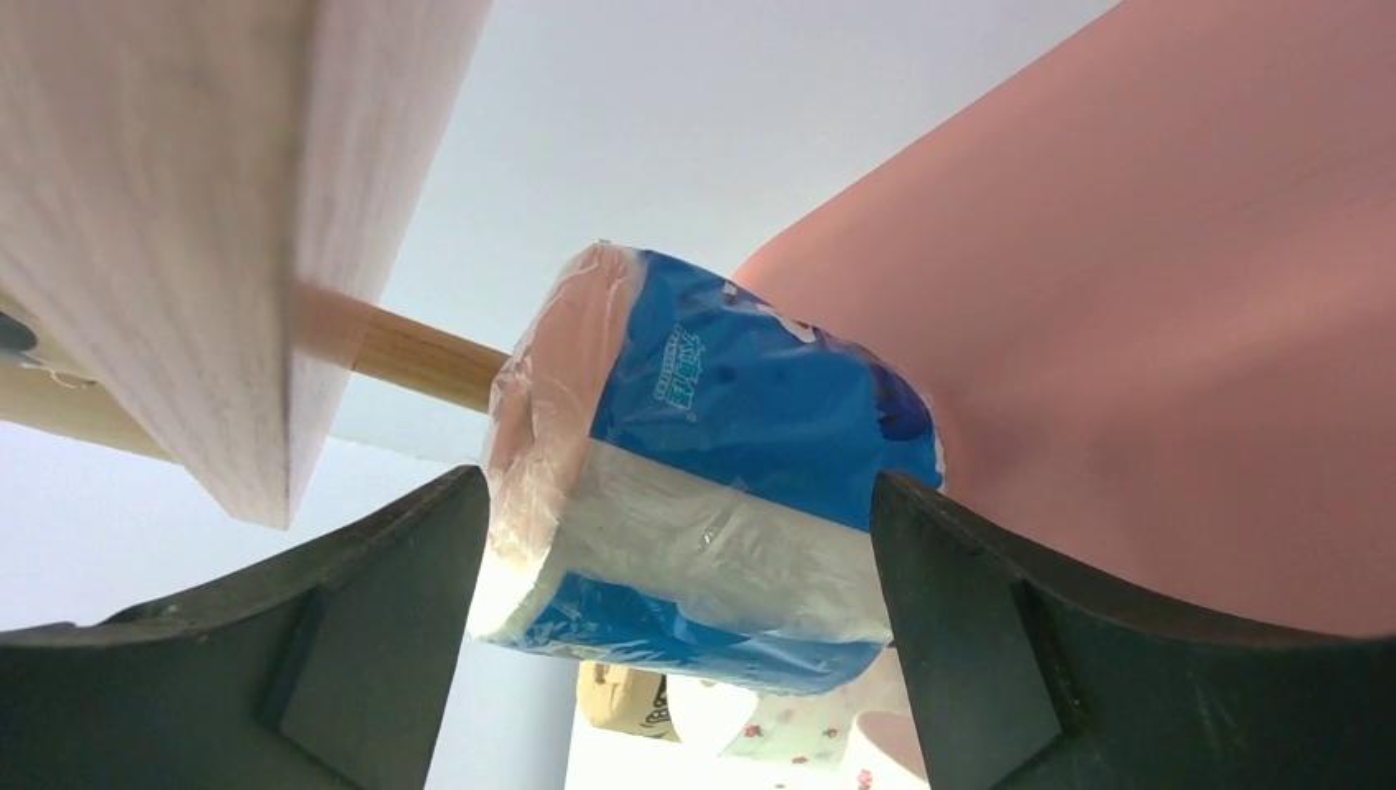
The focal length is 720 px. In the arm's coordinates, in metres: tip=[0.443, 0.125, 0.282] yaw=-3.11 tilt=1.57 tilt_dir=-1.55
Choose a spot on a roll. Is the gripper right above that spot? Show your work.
Roll: at (700, 427)
Going straight down, the gripper lands at: (678, 481)
Gap right in the image ≈ 0.013 m
Gap up in the image ≈ 0.005 m
Image right, in the arm's axes = (cos(yaw), sin(yaw)) = (cos(-3.11), sin(-3.11)) = (-1.000, -0.032)
Image up, in the arm's axes = (-sin(yaw), cos(yaw)) = (0.032, -1.000)
Move = gap right × image right + gap up × image up = 0.013 × (-1.000, -0.032) + 0.005 × (0.032, -1.000) = (-0.013, -0.005) m
New position = tip + move = (0.443, 0.125) + (-0.013, -0.005) = (0.430, 0.120) m
Length of the move = √((-0.013)² + (-0.005)²) = 0.014 m
Lined up (within 0.02 m)? 0.014 < 0.02, so yes
